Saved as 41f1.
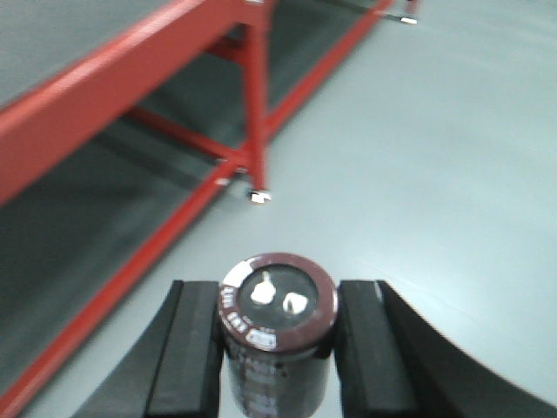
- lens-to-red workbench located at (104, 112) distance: 664 mm
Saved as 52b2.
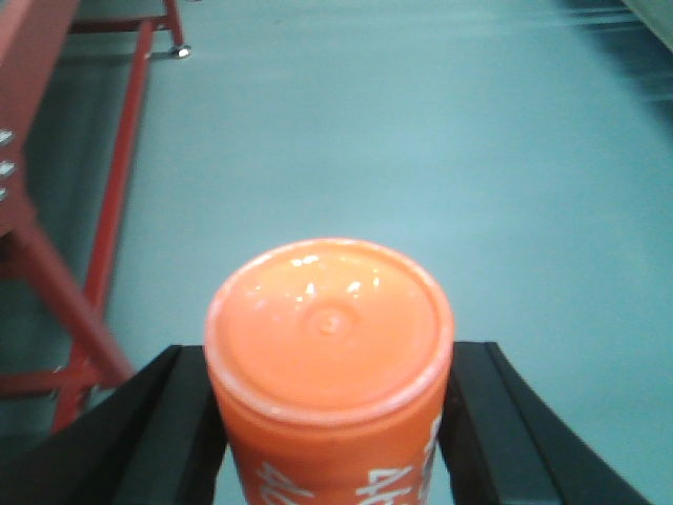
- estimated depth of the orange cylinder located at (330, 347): 112 mm
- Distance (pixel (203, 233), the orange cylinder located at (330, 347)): 1417 mm
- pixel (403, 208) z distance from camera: 1545 mm
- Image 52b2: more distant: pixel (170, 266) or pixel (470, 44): pixel (470, 44)
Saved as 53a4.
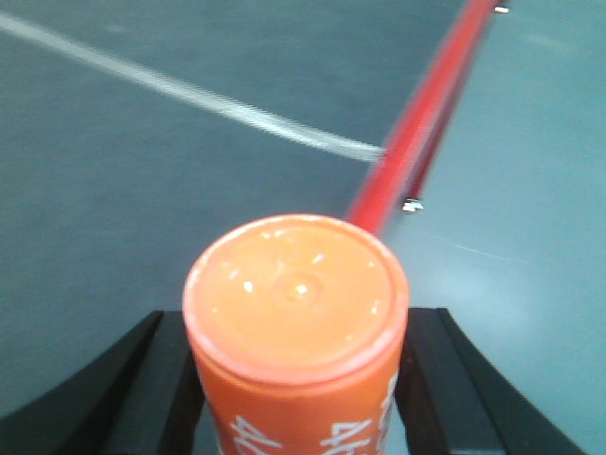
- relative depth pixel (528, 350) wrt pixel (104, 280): 1006 mm
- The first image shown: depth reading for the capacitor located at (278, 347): 103 mm
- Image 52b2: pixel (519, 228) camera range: 1499 mm
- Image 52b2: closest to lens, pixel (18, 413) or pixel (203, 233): pixel (18, 413)
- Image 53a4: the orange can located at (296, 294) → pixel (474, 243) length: 1695 mm
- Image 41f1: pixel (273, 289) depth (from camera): 114 mm
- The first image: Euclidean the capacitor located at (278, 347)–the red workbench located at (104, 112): 641 mm
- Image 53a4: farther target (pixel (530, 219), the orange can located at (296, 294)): pixel (530, 219)
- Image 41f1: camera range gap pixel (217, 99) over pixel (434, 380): 1720 mm
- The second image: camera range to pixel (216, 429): 122 mm
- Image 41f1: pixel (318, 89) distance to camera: 1843 mm
